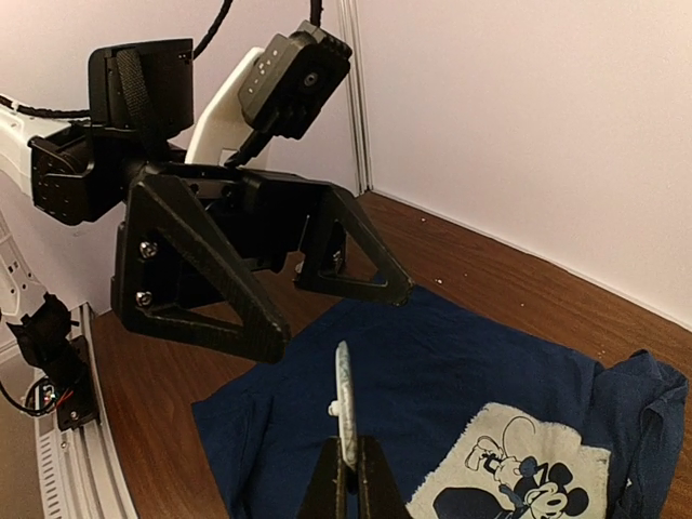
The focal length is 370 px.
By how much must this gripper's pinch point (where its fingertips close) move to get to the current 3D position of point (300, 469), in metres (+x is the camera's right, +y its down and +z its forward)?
(-0.054, 0.162, 0.237)

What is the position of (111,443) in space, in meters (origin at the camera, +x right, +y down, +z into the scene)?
(-0.299, 0.233, 0.349)

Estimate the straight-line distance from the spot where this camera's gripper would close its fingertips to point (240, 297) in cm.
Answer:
5.9

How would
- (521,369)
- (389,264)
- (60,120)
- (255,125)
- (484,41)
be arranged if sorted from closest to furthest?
(255,125) < (389,264) < (60,120) < (521,369) < (484,41)

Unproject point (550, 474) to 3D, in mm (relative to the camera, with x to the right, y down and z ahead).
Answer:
(195, 212, 279)

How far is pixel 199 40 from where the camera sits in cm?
56.0

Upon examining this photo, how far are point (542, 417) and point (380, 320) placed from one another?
25.6 centimetres

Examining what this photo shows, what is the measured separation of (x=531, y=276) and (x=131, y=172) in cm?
57.6

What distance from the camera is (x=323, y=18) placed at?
705mm

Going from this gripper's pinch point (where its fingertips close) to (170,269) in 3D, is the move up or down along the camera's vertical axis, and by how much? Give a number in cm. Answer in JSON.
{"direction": "up", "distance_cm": 4.9}

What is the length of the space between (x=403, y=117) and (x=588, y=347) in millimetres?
588

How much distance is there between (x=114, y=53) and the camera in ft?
0.538

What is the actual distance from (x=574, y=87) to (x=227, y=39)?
62.0cm

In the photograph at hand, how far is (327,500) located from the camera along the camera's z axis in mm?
62

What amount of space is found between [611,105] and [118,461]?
32.20 inches

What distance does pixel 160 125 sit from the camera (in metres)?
0.189

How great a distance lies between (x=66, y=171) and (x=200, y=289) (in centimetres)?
14.7

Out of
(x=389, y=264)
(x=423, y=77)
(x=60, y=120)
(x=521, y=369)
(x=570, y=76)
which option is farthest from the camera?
(x=423, y=77)

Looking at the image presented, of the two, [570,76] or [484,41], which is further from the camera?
[484,41]

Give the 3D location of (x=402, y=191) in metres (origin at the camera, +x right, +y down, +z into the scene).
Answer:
(0.123, -0.155, 0.862)

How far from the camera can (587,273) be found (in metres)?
0.557

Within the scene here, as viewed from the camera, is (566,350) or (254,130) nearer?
(254,130)

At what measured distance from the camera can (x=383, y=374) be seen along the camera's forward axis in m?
0.428

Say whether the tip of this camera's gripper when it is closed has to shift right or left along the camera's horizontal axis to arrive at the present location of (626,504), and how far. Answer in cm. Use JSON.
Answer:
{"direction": "right", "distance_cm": 25.7}

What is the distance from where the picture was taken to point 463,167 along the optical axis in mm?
695

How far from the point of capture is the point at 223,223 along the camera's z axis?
0.176 metres

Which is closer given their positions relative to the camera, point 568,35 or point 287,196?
point 287,196
